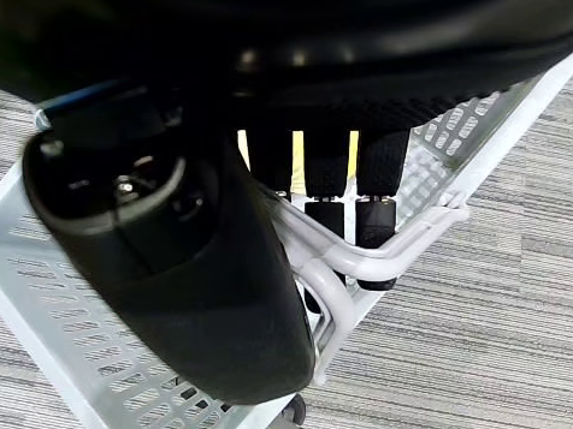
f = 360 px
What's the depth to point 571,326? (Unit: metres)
About 0.571 metres from the camera.
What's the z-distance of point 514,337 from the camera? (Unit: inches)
Roughly 22.3 inches from the viewpoint.
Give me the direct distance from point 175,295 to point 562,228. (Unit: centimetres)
Looks like 75.7 centimetres.
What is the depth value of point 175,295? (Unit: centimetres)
I'd estimate 5.9 centimetres.
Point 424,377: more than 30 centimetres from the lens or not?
yes
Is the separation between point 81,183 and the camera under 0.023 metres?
no
